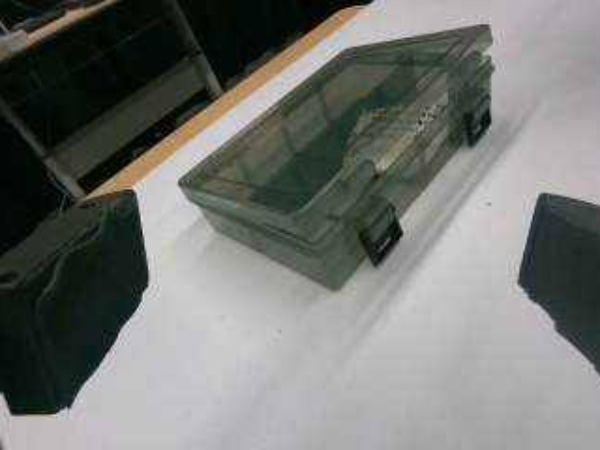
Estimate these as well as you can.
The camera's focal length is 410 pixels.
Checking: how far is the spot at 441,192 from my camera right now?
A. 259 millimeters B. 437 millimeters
A. 259 millimeters

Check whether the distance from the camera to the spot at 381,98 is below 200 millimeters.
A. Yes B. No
B. No

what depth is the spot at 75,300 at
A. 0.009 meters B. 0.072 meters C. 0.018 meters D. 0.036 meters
B. 0.072 meters

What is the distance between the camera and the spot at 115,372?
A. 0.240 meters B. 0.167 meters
A. 0.240 meters

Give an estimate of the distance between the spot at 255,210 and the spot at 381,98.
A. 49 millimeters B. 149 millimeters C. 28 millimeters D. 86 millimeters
B. 149 millimeters

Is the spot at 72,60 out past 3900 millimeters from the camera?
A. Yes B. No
B. No

